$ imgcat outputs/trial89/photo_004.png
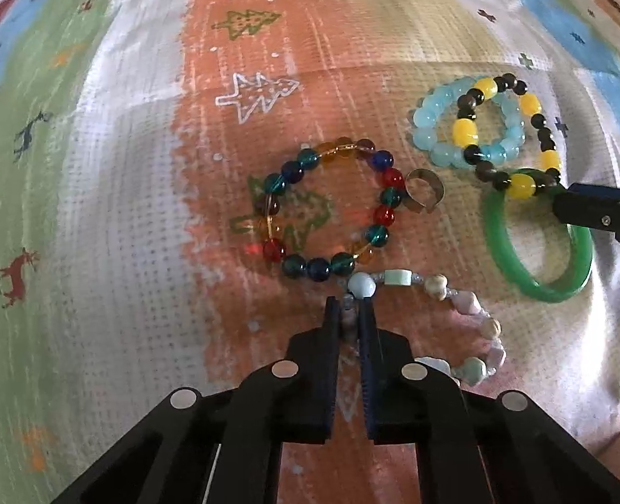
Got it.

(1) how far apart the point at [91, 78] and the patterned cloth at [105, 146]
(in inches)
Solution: 2.6
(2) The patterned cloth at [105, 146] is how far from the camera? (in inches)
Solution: 5.3
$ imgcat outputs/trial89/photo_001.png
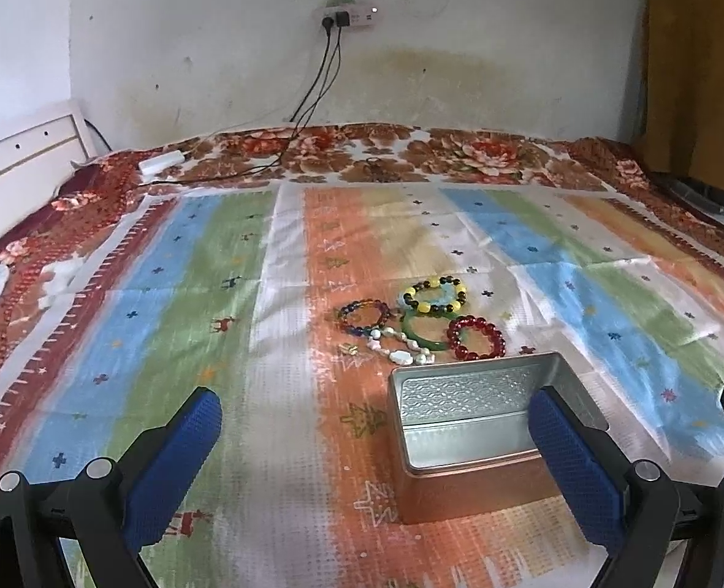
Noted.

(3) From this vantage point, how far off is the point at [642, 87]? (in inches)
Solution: 39.2
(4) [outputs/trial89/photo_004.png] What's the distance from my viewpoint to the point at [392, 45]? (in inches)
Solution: 6.4
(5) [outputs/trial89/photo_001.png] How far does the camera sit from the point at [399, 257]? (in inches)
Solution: 22.2
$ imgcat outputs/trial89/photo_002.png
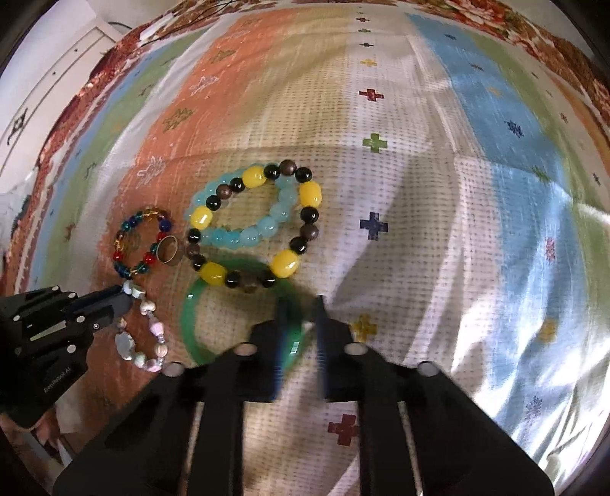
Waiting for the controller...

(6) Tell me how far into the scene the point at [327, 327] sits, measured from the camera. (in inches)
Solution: 3.7
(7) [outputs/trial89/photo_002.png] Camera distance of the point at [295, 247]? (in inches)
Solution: 4.9
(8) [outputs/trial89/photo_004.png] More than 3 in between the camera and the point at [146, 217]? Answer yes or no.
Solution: yes
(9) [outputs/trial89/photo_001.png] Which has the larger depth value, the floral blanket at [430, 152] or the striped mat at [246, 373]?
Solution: floral blanket
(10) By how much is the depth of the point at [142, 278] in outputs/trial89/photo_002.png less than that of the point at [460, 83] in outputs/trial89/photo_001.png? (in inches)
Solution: 36.8
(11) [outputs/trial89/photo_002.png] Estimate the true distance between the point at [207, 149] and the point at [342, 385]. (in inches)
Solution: 7.2
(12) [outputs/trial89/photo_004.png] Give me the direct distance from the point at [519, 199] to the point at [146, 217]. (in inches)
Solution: 6.9
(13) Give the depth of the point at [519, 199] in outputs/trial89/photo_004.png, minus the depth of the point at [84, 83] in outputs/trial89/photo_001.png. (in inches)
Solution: -30.2
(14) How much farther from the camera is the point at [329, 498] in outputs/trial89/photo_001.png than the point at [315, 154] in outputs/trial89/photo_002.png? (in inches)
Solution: 3.8
